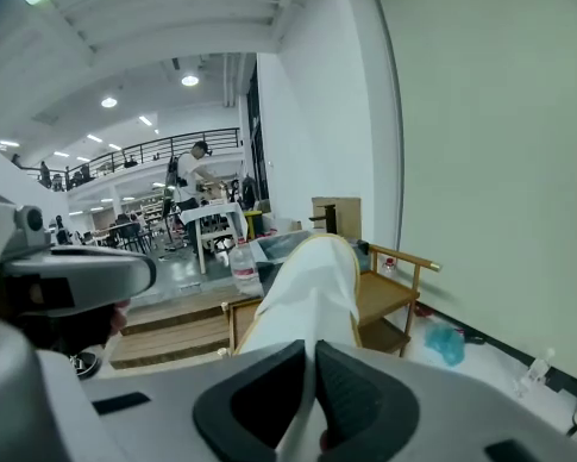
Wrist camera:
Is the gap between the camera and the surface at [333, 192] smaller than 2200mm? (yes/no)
Yes
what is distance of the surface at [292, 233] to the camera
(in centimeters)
Approximately 116.7cm
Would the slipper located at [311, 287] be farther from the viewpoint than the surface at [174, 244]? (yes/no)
No
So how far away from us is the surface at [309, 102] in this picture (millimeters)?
Approximately 1202mm
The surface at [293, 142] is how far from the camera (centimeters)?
Approximately 164.7cm
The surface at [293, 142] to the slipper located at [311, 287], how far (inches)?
Approximately 68.8in
